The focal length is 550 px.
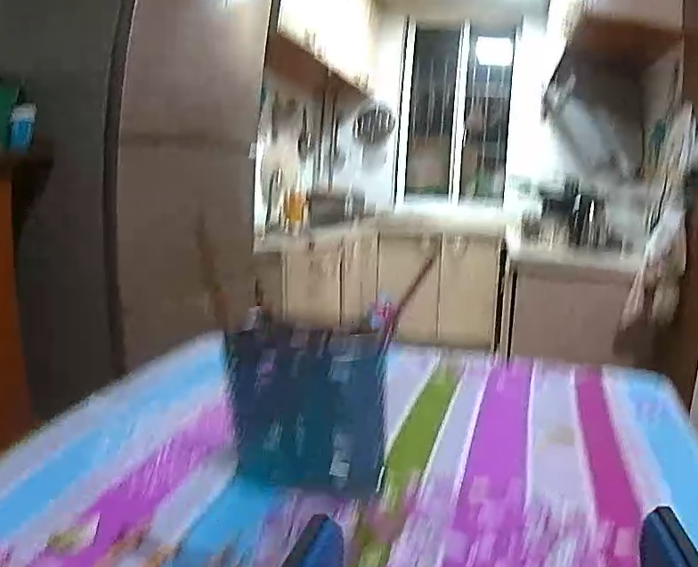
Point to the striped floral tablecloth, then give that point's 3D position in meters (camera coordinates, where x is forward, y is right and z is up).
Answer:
(535, 460), at (0.503, 0.184, -0.177)

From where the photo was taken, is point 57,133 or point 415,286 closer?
point 57,133

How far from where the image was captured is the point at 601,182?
2649 mm

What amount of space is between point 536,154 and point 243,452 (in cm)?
346.9

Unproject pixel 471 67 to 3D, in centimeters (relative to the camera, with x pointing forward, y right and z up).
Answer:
(359.4, 76.6, 155.1)

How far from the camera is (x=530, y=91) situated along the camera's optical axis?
3477 millimetres

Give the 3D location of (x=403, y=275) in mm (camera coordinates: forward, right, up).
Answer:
(3339, 332, 48)

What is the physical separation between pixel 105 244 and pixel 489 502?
3.035 ft

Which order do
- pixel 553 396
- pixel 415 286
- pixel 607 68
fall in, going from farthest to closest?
1. pixel 415 286
2. pixel 607 68
3. pixel 553 396

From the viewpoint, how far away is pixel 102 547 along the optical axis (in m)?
0.383

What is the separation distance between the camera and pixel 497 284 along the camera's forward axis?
3.161 m

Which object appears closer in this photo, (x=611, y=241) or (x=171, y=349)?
(x=171, y=349)

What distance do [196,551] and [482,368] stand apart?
0.527 m

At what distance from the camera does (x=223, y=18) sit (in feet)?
4.093

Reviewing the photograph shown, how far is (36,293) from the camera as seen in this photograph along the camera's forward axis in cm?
114.3

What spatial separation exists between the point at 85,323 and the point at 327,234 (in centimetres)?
146.2

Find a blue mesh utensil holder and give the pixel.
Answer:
(308,410)

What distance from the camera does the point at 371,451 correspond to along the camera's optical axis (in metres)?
0.443

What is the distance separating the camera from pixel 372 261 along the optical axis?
10.757ft
